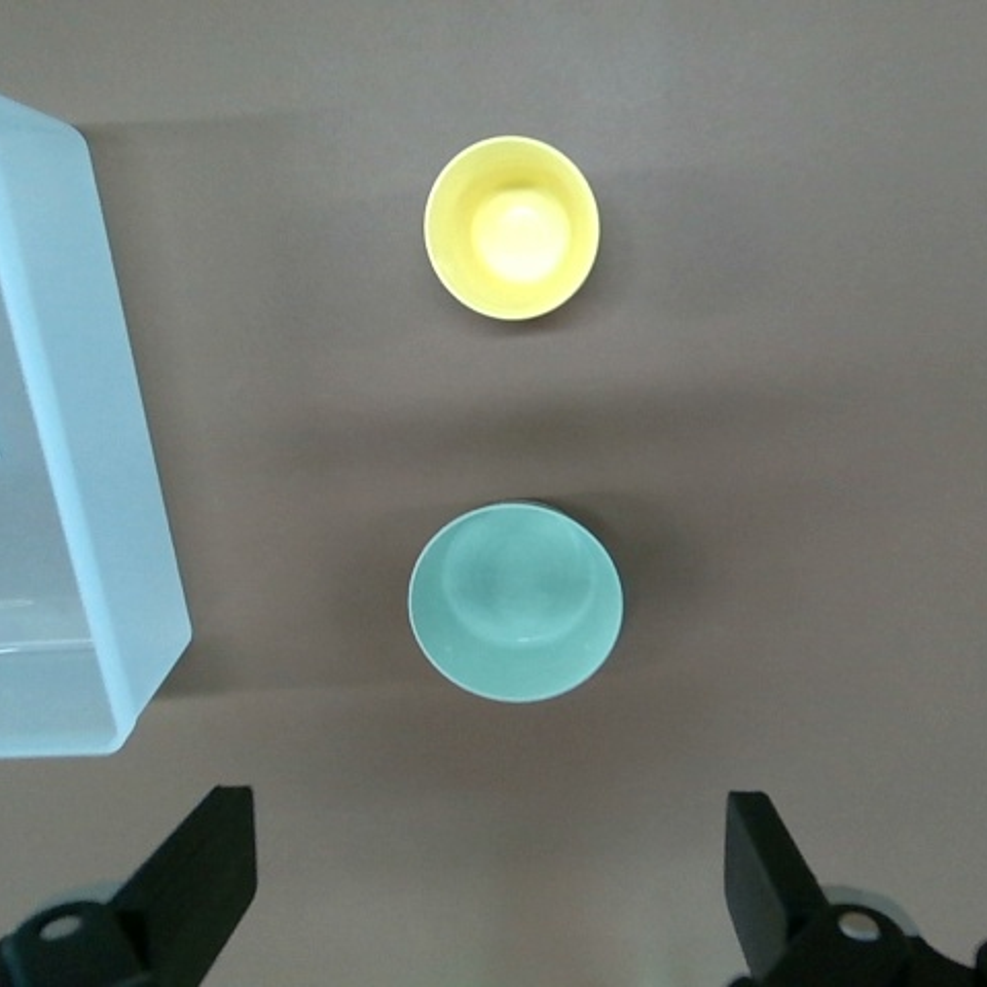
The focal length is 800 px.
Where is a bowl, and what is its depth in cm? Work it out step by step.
Location: (513, 605)
Edges: (410, 602), (622, 602)
Size in pixels = 622 − 410 = 212 px
Physical size ≈ 12.3 cm
Distance from the camera = focal length × physical size / size in pixels = 800 × 12.3 / 212 = 46.4 cm
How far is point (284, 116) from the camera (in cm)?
40.9
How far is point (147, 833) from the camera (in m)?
0.549
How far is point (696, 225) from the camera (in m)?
0.422
